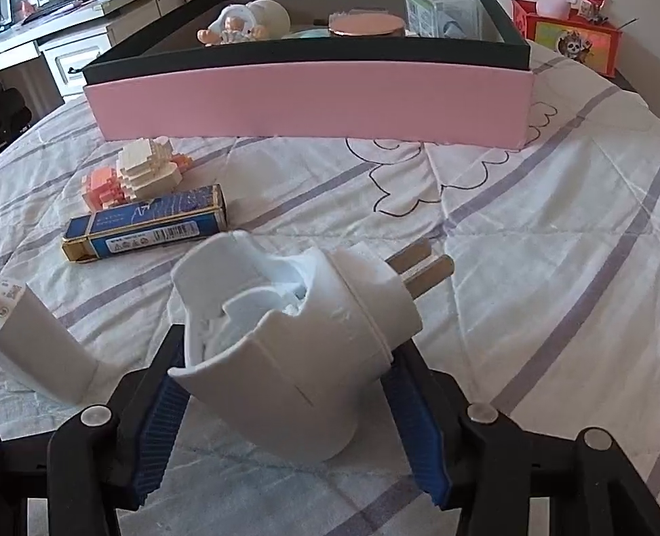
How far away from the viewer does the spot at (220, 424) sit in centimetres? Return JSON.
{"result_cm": 12.0}

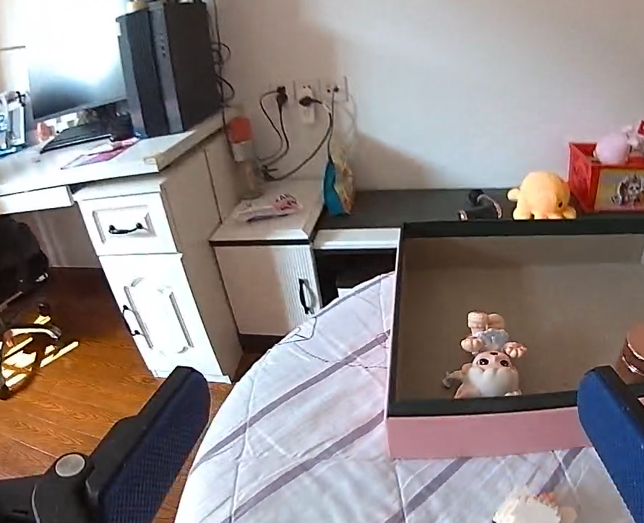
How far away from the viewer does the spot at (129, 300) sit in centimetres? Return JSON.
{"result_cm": 123.0}

